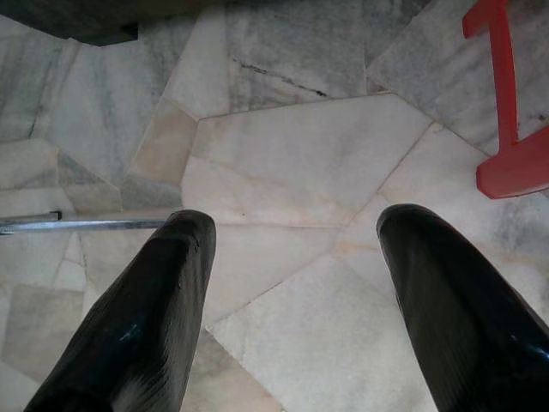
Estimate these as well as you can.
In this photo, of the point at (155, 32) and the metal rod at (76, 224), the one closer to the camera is the metal rod at (76, 224).
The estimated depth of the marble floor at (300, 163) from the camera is 71.9cm.
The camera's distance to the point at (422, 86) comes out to 65.0cm.
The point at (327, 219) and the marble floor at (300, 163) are 12.6cm apart.
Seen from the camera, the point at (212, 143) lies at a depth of 78.0cm.
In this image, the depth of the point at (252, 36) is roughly 74.7cm.
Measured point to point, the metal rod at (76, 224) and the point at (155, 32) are 48.6cm apart.
